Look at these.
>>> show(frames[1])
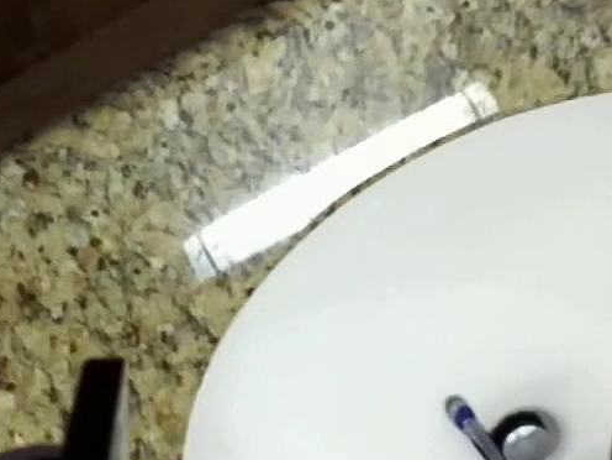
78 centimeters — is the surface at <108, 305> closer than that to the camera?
Yes

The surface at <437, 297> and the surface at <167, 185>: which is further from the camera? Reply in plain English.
My answer is the surface at <437, 297>.

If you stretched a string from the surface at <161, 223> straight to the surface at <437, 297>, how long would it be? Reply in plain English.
About 16.0 centimeters, straight-line.

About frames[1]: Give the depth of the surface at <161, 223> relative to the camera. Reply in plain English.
It's 44.1 centimeters away.

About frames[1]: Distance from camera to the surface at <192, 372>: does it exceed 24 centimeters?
Yes

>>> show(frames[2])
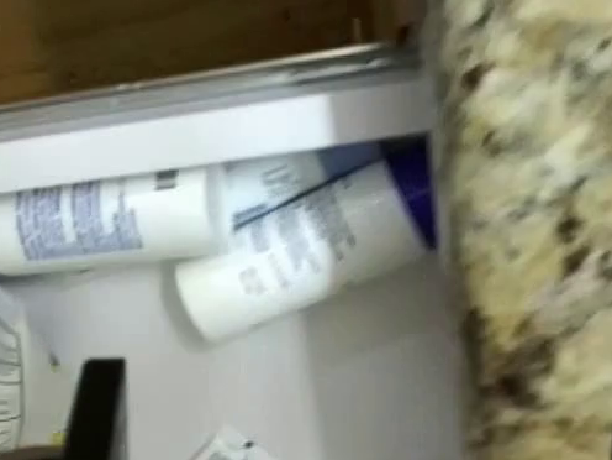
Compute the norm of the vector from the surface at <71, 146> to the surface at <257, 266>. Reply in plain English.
About 7.2 centimeters, straight-line.

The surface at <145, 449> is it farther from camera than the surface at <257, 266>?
Yes

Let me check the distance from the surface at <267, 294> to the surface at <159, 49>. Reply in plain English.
It's about 77.9 centimeters.

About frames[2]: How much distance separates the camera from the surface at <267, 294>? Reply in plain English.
I'd estimate 30.3 centimeters.

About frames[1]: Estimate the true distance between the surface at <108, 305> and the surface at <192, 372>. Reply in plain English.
approx 6.0 centimeters

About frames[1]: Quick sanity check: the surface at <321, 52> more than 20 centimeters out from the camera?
Yes

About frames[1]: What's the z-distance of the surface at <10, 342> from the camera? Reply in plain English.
Maybe 44.3 centimeters.

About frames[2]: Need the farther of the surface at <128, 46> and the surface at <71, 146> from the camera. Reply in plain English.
The surface at <128, 46> is deeper.

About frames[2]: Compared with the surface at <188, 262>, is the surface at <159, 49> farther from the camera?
Yes

